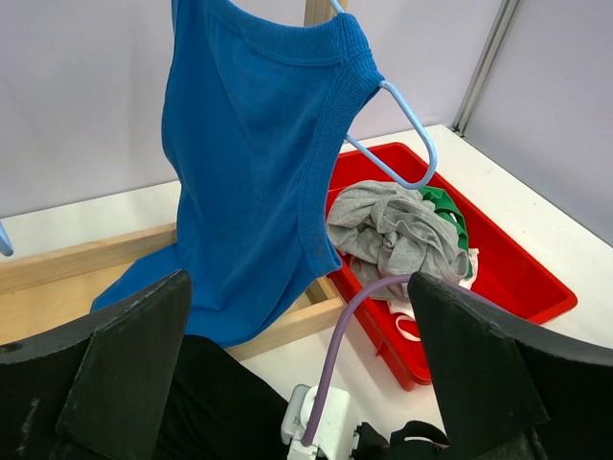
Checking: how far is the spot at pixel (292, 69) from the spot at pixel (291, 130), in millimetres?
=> My estimate is 46 mm.
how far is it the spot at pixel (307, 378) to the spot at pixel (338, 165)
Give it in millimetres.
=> About 404 mm, straight-line.
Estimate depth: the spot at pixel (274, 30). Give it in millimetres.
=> 257 mm, roughly.
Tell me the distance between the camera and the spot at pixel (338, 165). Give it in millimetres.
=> It's about 725 mm away.
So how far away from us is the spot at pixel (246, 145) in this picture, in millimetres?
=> I'd estimate 353 mm.
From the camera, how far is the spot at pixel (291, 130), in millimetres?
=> It's 287 mm away.
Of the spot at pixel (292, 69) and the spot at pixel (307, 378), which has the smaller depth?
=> The spot at pixel (292, 69) is nearer.
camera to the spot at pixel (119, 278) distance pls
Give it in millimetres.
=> Maybe 550 mm.
